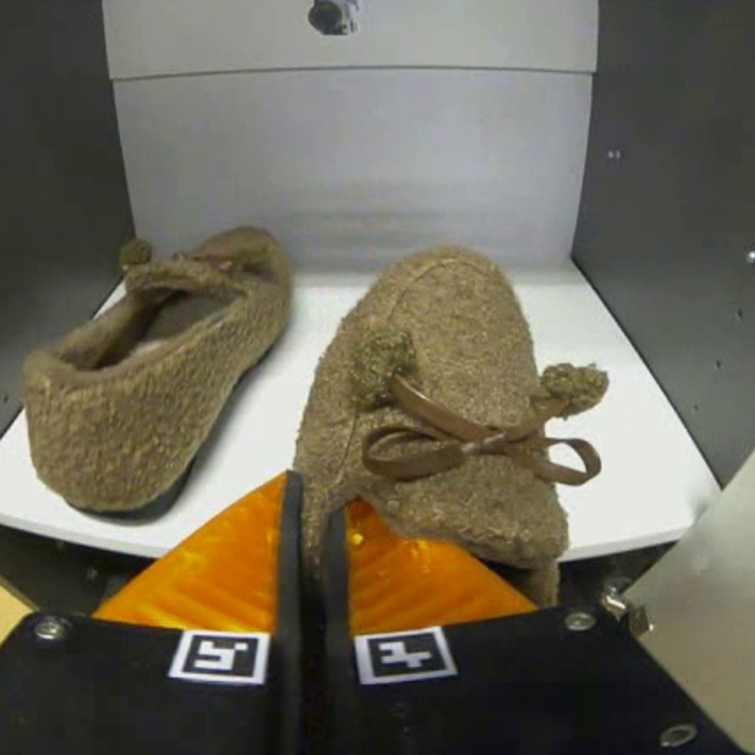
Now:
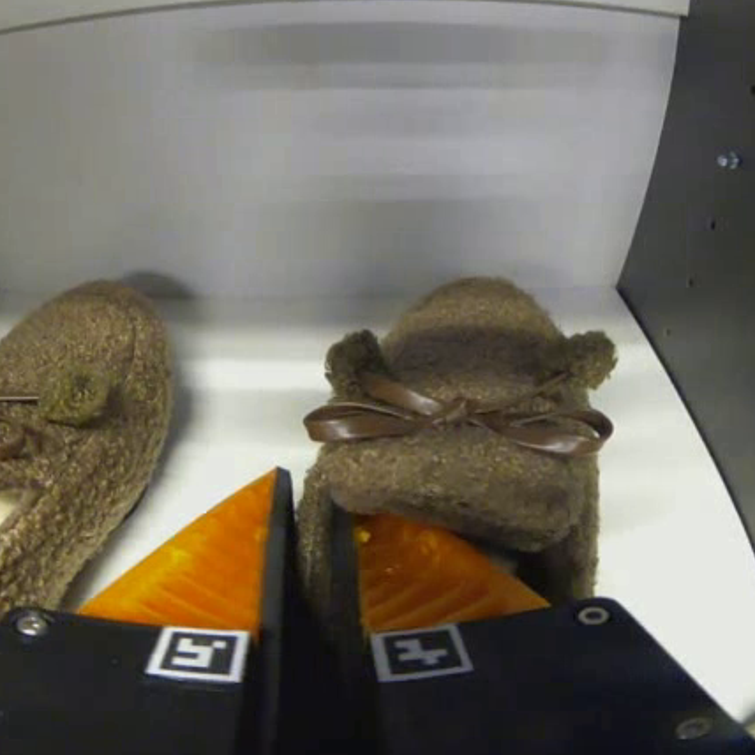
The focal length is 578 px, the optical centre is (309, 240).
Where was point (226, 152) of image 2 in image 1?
[320, 156]
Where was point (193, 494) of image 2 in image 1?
[299, 348]
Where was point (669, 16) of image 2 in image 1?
[585, 73]
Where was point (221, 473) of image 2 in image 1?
[315, 339]
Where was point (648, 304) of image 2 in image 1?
[591, 265]
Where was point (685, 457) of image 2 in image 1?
[608, 337]
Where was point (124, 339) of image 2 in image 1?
[264, 252]
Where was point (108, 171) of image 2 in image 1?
[243, 166]
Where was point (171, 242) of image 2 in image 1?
[278, 214]
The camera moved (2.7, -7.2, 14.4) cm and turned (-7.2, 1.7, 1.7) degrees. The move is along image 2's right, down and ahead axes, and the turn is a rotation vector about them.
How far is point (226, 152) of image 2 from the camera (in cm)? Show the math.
Same point in image 1: (320, 156)
Lens distortion: too large to triangulate
Depth by eye ~ 22.9 cm
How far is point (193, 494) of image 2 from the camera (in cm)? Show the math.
Same point in image 1: (299, 348)
Lens distortion: too large to triangulate
Depth by eye ~ 18.0 cm
